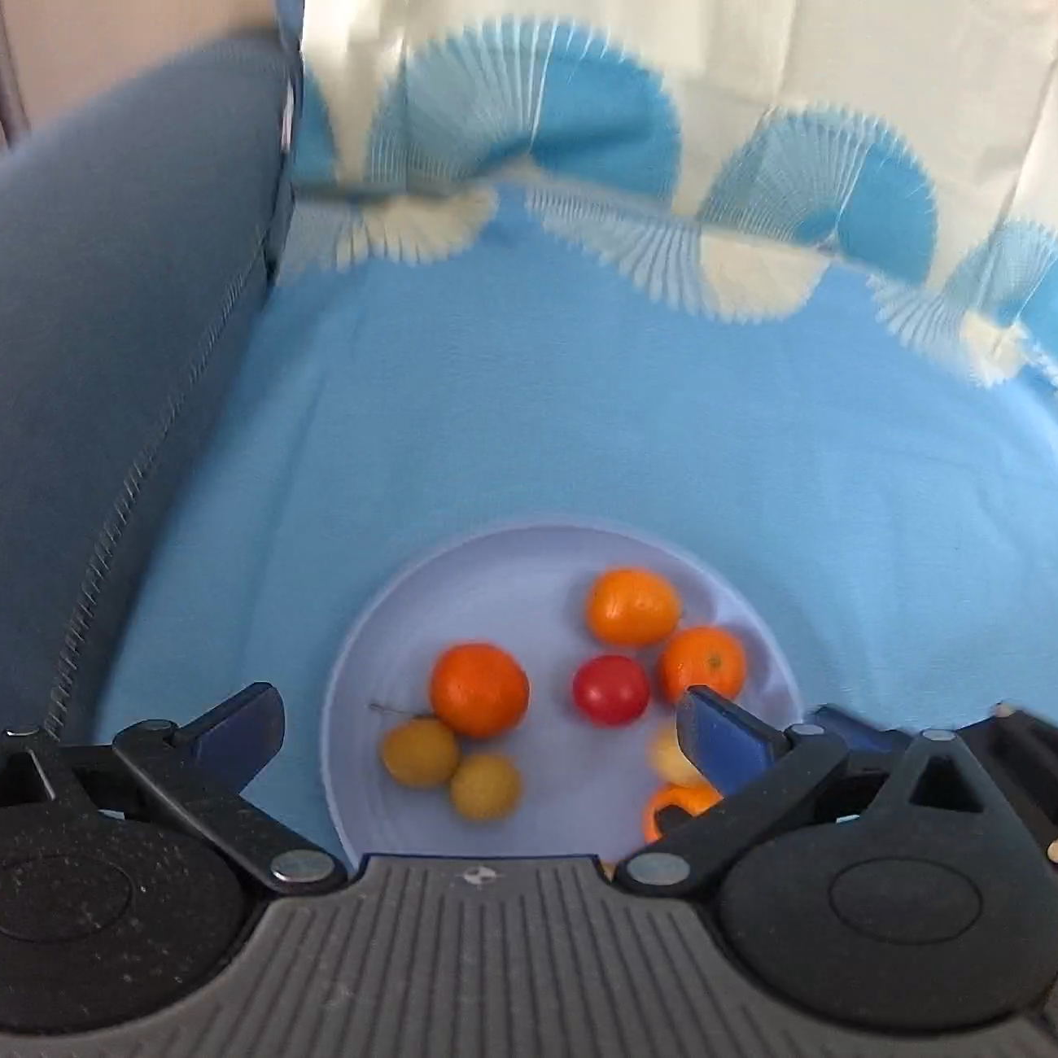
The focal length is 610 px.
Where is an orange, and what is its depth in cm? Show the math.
Pixel: (479, 688)
Edges: (429, 690), (530, 690)
Size in the image = 530 - 429 = 101 px
Actual size ~ 3.7 cm
Depth = focal length * actual size / size in the image = 610 * 3.7 / 101 = 22.3 cm
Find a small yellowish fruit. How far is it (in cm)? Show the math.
Pixel: (486, 786)
Edges: (448, 787), (521, 787)
Size in the image = 521 - 448 = 73 px
Actual size ~ 2.6 cm
Depth = focal length * actual size / size in the image = 610 * 2.6 / 73 = 21.7 cm
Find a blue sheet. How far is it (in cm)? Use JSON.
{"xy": [665, 424], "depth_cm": 33.7}
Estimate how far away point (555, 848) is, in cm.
20.6
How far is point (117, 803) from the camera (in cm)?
7.9
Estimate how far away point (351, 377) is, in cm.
32.5
